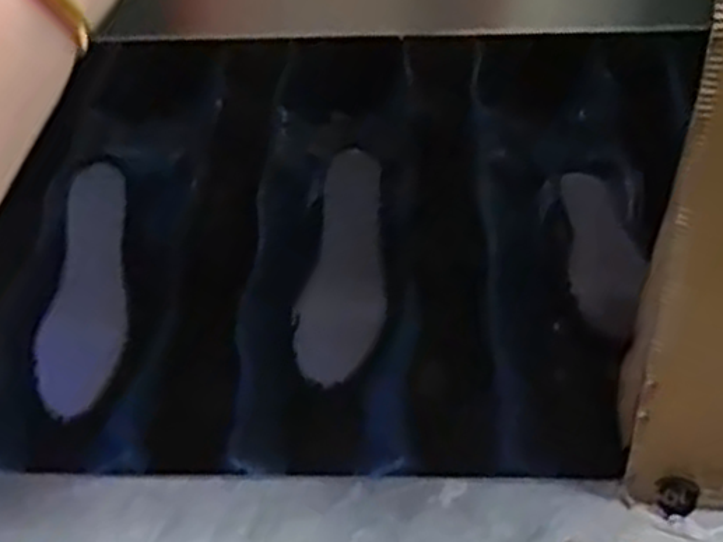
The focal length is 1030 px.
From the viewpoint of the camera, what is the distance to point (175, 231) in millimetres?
922

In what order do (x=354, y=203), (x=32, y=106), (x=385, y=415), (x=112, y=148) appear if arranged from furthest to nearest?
(x=112, y=148) > (x=354, y=203) > (x=385, y=415) > (x=32, y=106)

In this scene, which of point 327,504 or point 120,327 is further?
point 120,327

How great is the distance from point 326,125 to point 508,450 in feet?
1.432

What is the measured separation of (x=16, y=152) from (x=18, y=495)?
0.450 metres

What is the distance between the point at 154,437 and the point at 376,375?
174 millimetres

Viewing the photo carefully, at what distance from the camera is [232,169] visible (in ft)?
3.492

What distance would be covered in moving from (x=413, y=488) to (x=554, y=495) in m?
0.089

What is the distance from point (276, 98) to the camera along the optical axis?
1060mm

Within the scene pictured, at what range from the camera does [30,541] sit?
645mm

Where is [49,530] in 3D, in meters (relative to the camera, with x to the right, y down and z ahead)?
(-0.198, 0.164, 0.651)

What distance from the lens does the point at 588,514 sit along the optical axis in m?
0.635

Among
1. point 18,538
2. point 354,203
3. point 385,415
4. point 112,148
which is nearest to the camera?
point 18,538

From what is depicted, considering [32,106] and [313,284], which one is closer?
[32,106]

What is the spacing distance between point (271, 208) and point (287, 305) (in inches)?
5.36

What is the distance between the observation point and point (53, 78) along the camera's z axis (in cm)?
28.0

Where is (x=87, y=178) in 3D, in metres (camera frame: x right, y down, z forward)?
(-0.223, -0.076, 0.836)

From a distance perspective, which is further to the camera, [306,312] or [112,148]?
[112,148]

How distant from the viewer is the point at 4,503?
2.193 feet

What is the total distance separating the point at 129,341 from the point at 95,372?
0.112 feet

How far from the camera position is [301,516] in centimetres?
64.5

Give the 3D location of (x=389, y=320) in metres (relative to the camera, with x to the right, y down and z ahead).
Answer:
(0.022, 0.039, 0.814)

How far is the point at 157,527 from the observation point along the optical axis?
0.646m
